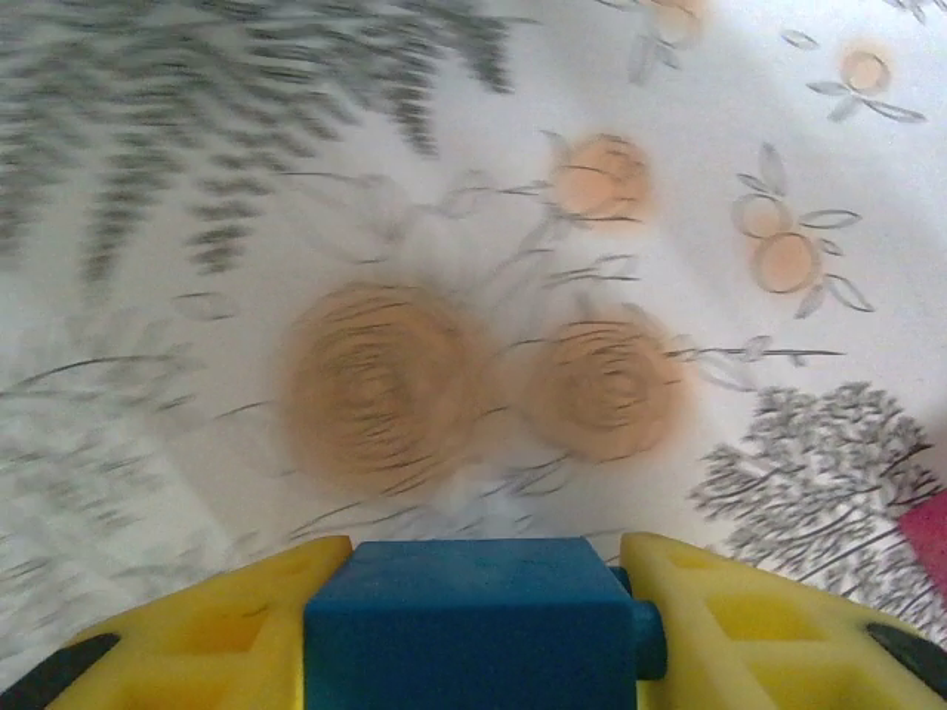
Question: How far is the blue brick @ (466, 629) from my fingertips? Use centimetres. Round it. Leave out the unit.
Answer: 3

